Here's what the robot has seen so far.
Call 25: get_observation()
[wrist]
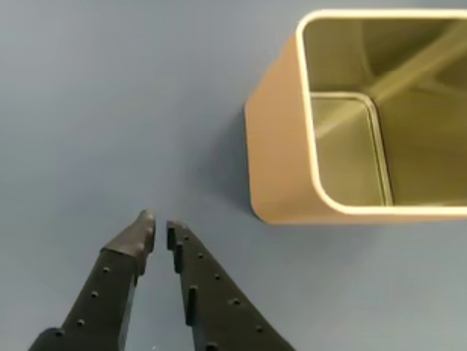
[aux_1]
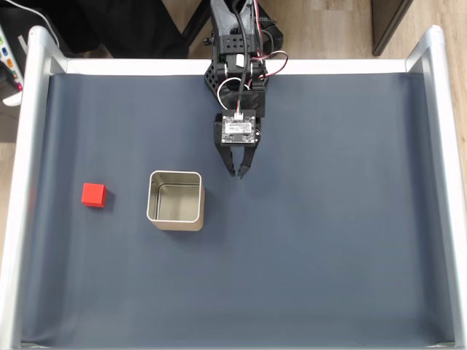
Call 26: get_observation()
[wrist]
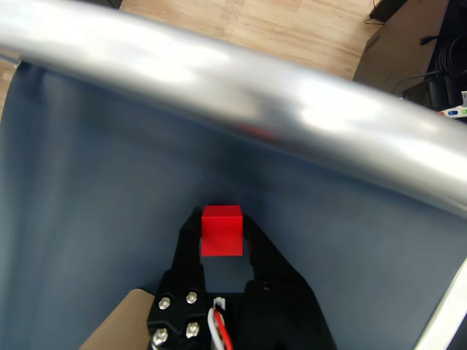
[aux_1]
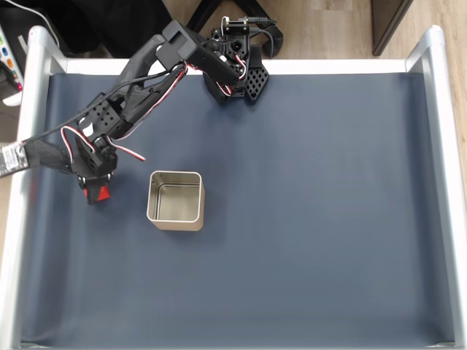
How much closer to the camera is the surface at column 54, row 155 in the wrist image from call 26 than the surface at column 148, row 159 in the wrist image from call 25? 0.059 metres
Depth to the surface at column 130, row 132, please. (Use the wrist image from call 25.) 0.218 metres
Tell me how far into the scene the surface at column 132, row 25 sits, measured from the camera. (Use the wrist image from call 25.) 0.230 metres
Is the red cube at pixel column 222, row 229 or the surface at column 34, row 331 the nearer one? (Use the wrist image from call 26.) The red cube at pixel column 222, row 229
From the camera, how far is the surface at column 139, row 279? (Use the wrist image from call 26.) 0.159 metres
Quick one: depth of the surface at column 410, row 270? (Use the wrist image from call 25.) 0.236 metres
